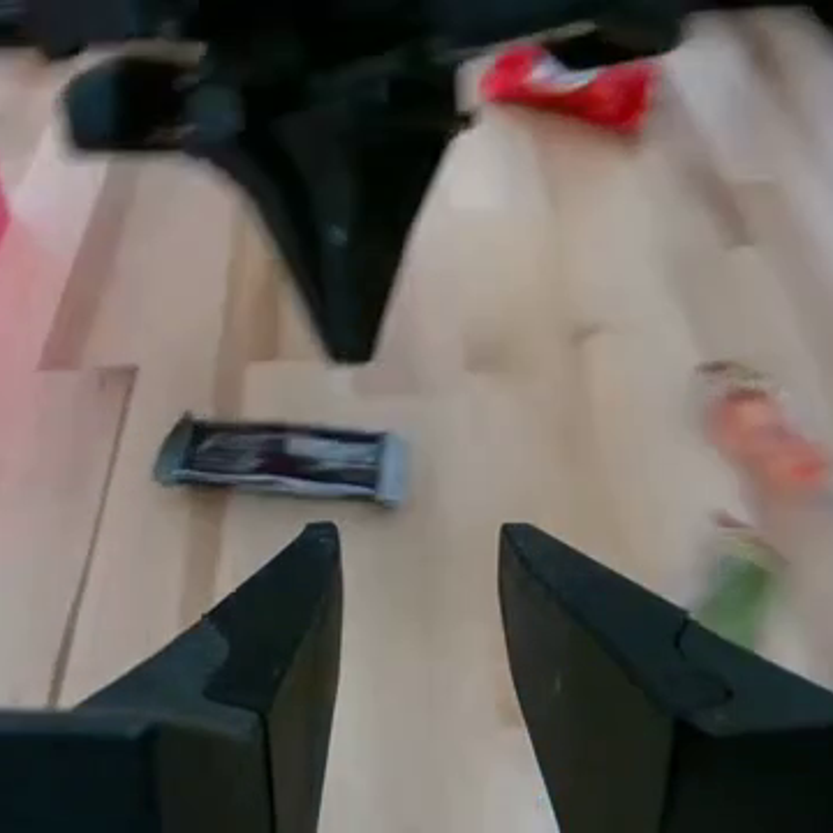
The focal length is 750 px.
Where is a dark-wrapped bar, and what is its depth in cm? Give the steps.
Location: (281, 459)
Endpoints: (163, 446), (404, 471)
Size in the image = sqrt((404 - 163)**2 + (471 - 446)**2) = 242 px
True size ~ 8.9 cm
Depth = focal length * true size / size in the image = 750 * 8.9 / 242 = 27.6 cm
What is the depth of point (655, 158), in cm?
37.2
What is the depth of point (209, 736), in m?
0.044
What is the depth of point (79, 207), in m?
0.373
